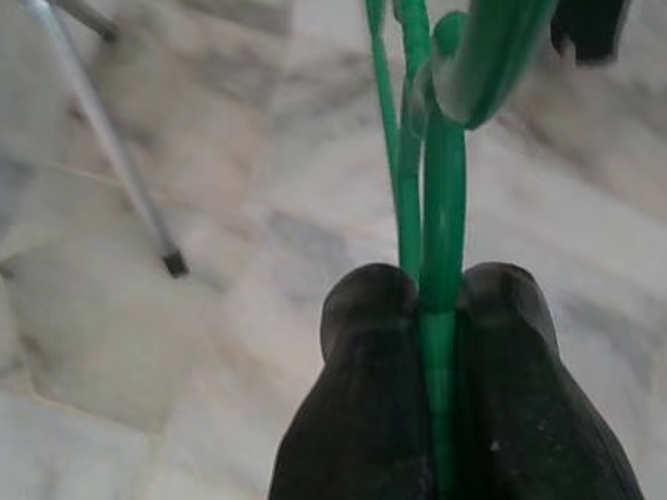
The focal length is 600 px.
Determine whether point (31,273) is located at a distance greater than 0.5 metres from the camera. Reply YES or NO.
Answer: YES
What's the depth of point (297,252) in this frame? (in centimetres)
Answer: About 79.8 centimetres.
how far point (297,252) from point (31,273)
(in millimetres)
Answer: It's about 359 millimetres.
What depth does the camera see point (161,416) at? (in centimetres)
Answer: The camera is 71.4 centimetres from point (161,416).
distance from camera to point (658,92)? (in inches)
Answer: About 34.6 inches.
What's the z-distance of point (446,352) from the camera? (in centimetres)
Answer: That's 8.1 centimetres.
